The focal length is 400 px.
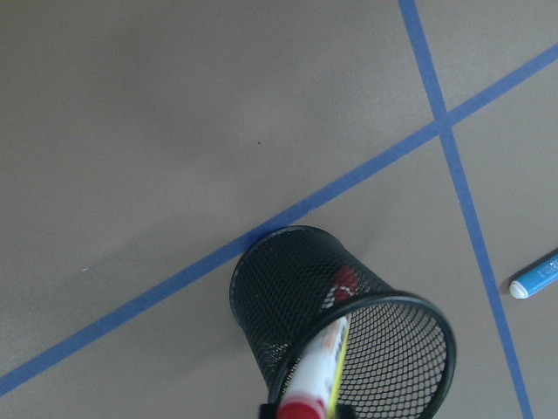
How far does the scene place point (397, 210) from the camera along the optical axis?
26.9 centimetres

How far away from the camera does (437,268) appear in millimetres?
295

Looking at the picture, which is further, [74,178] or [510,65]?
[510,65]

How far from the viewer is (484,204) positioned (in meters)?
0.29

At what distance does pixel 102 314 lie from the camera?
0.744 feet

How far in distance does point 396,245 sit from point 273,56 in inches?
5.83

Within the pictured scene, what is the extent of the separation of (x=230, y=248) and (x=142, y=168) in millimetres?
67

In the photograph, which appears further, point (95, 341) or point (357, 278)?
point (95, 341)

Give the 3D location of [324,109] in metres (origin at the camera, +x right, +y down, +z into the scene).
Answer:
(0.026, -0.058, 0.233)

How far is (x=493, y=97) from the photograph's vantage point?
26.6 centimetres

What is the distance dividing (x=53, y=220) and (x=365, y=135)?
0.18 metres

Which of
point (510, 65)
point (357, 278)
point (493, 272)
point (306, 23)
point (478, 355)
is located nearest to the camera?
point (357, 278)

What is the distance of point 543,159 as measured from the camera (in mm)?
296

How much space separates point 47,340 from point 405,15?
0.888 ft

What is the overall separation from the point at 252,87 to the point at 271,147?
0.03 metres

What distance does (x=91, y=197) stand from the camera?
0.681 feet

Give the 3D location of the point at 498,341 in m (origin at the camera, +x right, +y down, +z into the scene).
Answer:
(0.185, 0.110, 0.340)

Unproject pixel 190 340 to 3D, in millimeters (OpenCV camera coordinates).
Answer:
(-54, 79, 248)

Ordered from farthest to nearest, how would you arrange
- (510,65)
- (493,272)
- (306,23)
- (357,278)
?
(493,272) > (510,65) > (306,23) > (357,278)

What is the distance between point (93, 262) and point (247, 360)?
0.12 metres

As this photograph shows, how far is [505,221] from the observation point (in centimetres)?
30.2

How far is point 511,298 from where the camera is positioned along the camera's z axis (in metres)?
0.33
